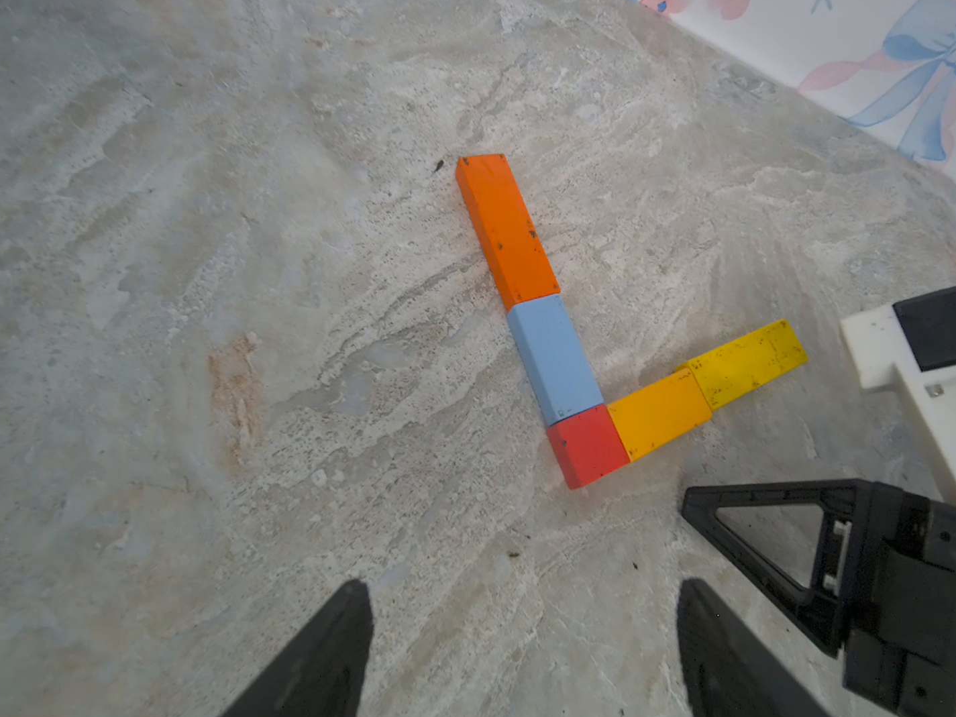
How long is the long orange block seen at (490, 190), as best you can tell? 8.6 centimeters.
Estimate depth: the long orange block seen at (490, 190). 25.3 centimeters.
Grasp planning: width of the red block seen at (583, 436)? 3.2 centimeters.
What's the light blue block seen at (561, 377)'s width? 3.1 centimeters.
